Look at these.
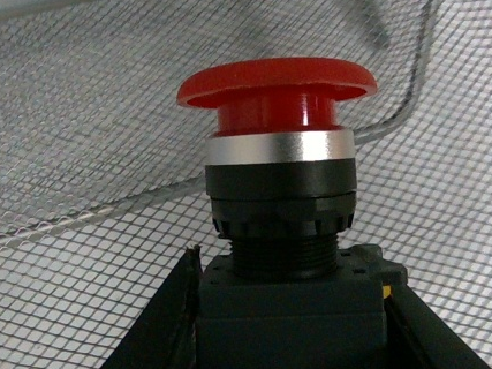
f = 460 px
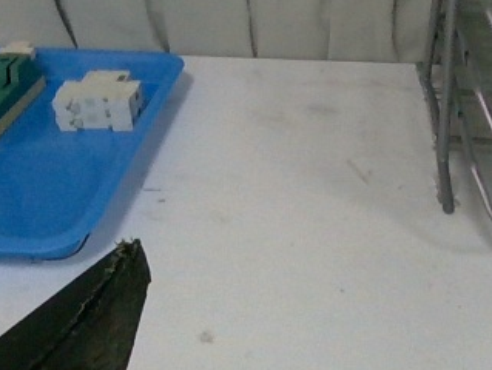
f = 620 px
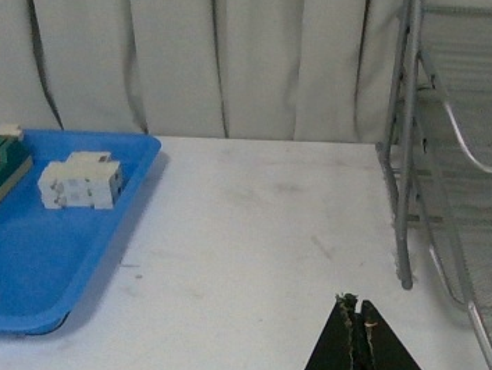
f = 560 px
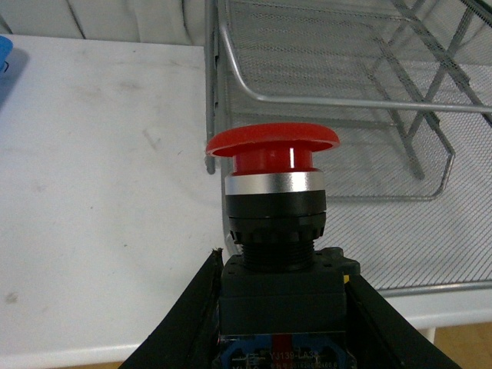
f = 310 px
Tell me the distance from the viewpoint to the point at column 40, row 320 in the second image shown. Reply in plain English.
It's about 85 mm away.

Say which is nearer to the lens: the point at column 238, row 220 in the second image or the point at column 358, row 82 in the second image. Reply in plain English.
The point at column 238, row 220 in the second image.

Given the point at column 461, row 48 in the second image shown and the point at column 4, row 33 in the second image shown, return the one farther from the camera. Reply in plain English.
The point at column 4, row 33 in the second image shown is the more distant one.

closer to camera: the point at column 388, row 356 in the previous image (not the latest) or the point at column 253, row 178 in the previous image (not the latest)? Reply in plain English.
That would be the point at column 388, row 356 in the previous image (not the latest).

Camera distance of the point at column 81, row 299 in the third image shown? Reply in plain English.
491 mm, roughly.

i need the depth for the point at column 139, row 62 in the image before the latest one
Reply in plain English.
Maybe 678 mm.

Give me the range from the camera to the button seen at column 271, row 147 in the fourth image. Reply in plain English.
79 mm.

